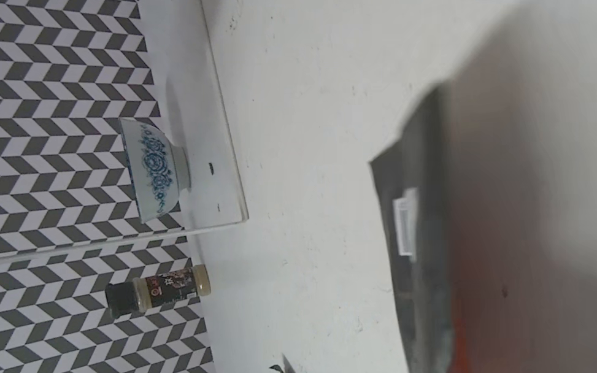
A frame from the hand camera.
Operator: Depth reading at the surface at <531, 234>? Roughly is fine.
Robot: around 0.08 meters
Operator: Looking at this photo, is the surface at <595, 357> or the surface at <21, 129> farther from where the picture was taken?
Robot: the surface at <21, 129>
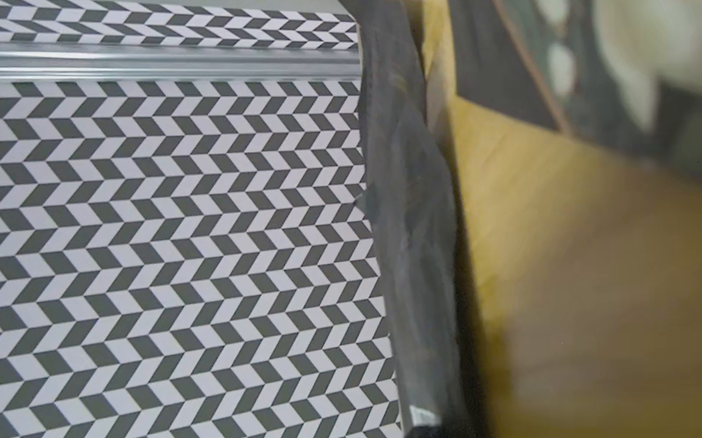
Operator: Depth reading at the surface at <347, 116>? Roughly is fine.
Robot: around 0.71 meters
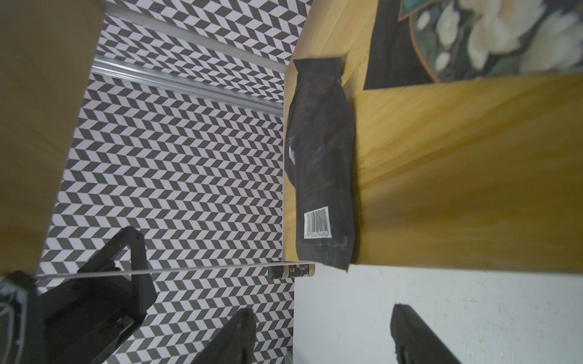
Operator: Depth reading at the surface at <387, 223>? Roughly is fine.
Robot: around 0.08 meters
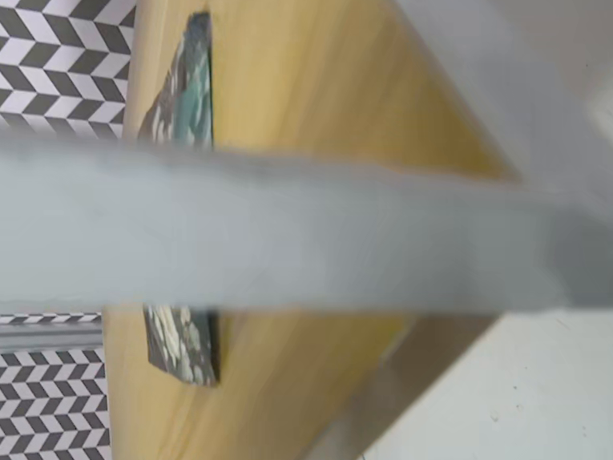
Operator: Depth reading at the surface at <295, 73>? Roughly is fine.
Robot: around 0.08 meters
